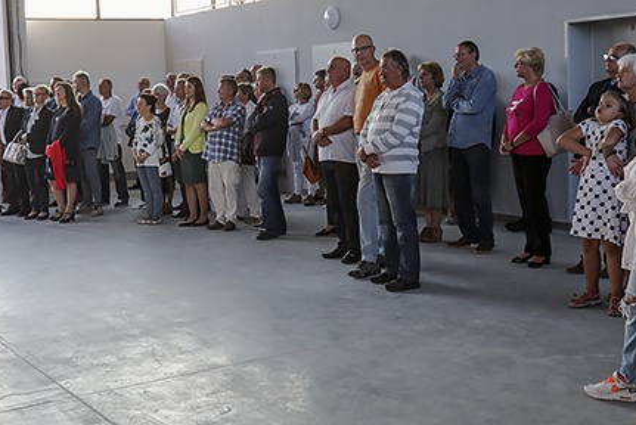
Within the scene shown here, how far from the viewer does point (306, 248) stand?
8230mm

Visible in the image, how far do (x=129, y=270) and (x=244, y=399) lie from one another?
3428 mm

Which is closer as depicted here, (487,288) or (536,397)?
(536,397)

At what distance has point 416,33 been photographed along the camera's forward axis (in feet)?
32.8

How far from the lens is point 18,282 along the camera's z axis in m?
6.94

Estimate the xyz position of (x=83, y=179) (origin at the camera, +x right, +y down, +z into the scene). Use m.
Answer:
(-3.07, -0.43, 11.19)

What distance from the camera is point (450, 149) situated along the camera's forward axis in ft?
27.5

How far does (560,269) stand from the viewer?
7.00 m

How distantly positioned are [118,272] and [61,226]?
126 inches

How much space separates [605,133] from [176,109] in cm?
663

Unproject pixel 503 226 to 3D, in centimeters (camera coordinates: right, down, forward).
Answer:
(190, 14, 920)

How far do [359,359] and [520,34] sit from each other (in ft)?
16.8

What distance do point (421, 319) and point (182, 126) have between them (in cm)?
516

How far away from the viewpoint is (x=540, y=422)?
384 cm

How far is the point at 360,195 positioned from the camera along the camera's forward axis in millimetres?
6977

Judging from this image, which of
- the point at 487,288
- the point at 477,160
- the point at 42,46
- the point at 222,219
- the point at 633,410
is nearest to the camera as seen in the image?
the point at 633,410

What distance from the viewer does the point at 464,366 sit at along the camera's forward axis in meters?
4.61

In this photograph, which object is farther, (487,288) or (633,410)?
(487,288)

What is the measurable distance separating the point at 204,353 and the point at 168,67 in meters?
11.6

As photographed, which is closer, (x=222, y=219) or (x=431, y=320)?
(x=431, y=320)

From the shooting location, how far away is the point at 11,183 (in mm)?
11242

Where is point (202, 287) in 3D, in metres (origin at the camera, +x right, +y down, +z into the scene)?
(-0.88, 0.57, 6.64)

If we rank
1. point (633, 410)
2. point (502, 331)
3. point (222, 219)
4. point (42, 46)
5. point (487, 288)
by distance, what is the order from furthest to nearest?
point (42, 46)
point (222, 219)
point (487, 288)
point (502, 331)
point (633, 410)
